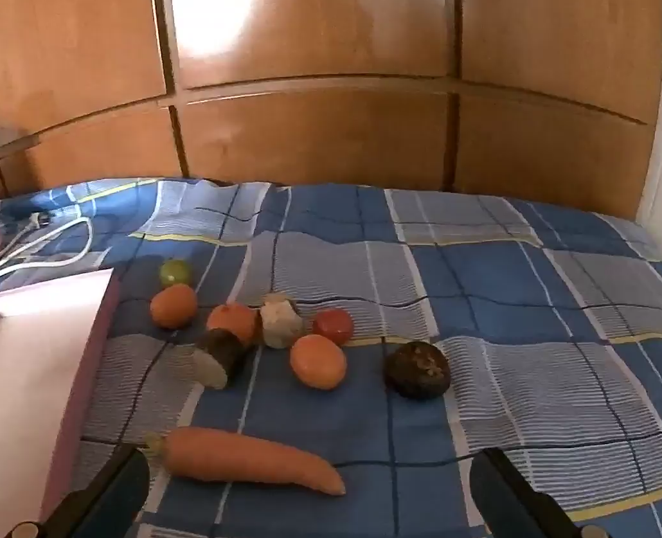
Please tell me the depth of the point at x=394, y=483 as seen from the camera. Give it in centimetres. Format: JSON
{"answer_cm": 18.8}

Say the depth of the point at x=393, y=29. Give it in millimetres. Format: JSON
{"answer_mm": 456}

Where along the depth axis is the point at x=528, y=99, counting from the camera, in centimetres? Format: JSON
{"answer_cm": 49.3}

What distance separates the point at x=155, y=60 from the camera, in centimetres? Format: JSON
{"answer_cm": 46.8}

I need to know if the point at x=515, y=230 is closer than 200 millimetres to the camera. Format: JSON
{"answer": false}

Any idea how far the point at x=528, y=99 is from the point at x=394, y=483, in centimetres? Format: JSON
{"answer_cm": 54.4}

